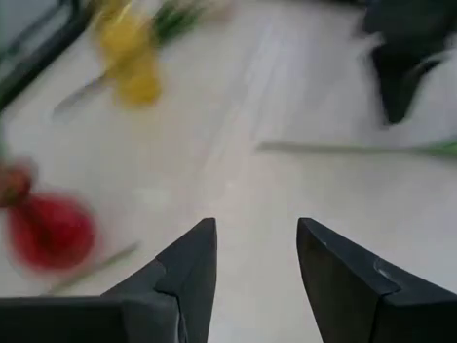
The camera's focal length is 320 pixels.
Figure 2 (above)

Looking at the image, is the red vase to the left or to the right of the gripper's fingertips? Left
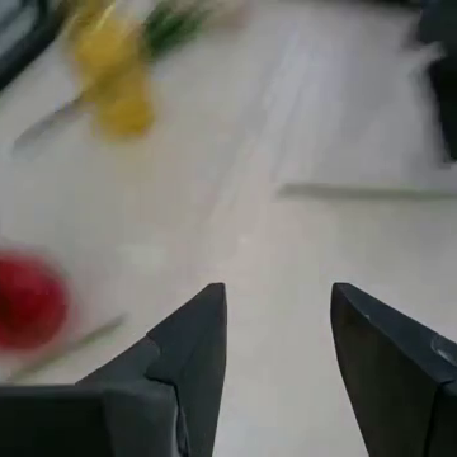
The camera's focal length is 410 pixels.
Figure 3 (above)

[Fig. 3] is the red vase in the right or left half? Left
